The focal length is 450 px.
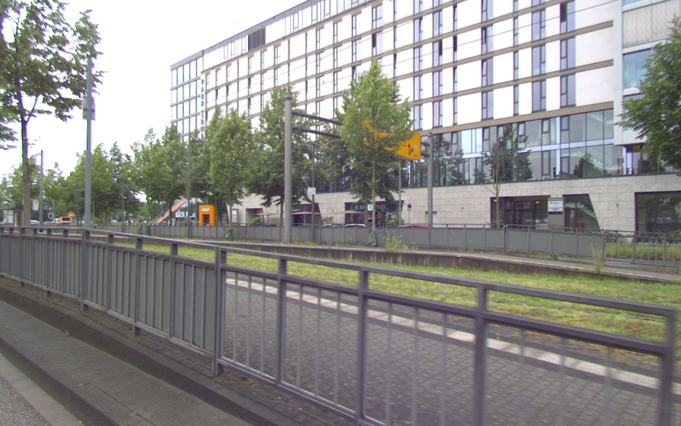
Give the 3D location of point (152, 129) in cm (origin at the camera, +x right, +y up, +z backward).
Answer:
(-1303, 565, -3131)

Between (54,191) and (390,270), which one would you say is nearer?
(390,270)

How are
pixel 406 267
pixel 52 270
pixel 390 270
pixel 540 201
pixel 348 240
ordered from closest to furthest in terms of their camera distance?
1. pixel 52 270
2. pixel 390 270
3. pixel 406 267
4. pixel 348 240
5. pixel 540 201

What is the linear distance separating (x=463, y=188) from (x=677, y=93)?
22.9m

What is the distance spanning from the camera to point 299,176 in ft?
137

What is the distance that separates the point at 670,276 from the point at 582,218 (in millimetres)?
33593

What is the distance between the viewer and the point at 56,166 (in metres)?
45.1

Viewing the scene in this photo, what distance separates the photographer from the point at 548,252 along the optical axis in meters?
13.6

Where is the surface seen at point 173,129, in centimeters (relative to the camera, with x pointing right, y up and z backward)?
(-1978, 970, -5367)

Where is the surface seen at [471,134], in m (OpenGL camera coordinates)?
(12.18, 7.08, -41.57)

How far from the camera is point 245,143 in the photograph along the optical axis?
77.1 feet

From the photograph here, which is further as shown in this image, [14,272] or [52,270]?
[14,272]

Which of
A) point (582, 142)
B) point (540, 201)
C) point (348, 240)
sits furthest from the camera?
point (540, 201)

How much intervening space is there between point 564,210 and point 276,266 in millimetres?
29517

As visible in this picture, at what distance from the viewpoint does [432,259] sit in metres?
12.9

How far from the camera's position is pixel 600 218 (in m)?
34.2

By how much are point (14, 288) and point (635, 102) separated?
23126mm

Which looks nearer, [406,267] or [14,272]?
[14,272]

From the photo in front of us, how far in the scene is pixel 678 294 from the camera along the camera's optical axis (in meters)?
7.74

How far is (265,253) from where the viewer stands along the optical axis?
18.1 metres

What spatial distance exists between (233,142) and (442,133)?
26176mm

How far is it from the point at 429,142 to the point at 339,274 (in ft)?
66.9

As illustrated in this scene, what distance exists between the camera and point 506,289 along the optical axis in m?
8.59
